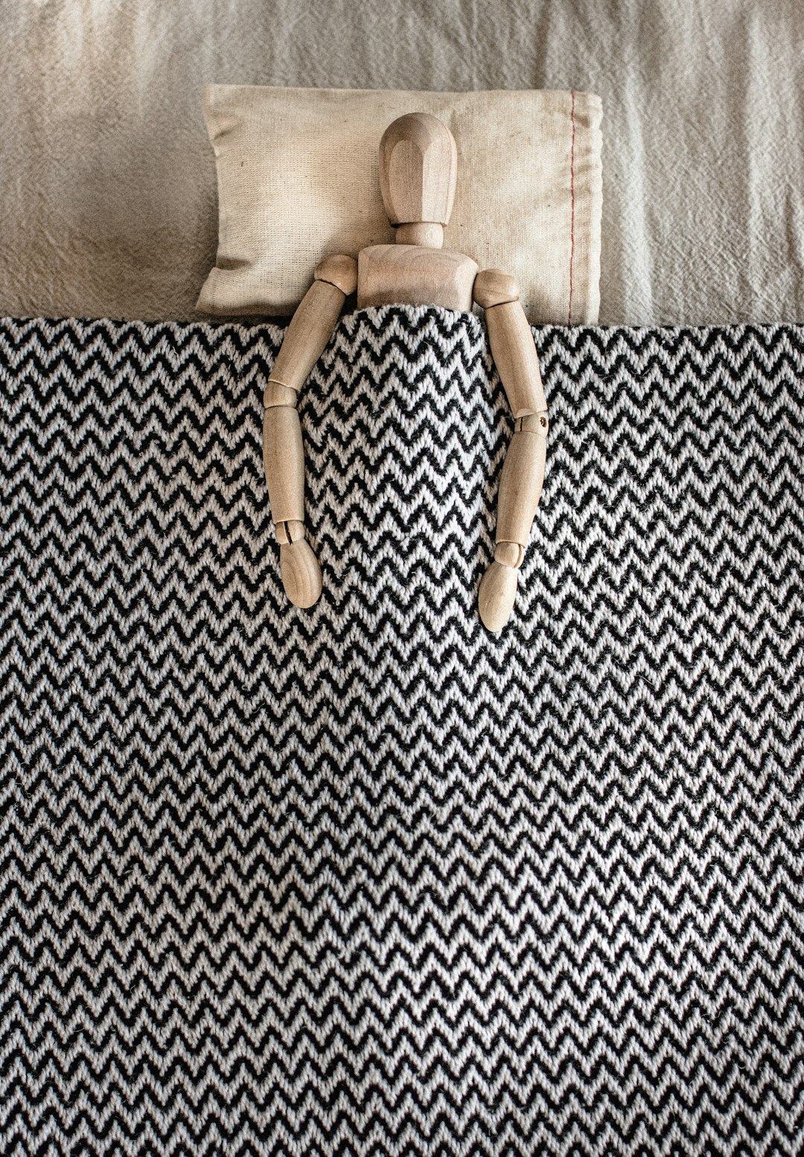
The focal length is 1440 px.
Prompt: Can the hand, opened 0.04 metres, get around the wooden mannequin?
Response: No

Prompt: Give me the direct distance from the wooden mannequin seen at column 412, row 286 to the small pillow seen at column 340, row 199.
Response: I get 0.059 metres.

Prompt: What is the real-world size of the small pillow at its longest?
Response: My estimate is 0.147 metres.

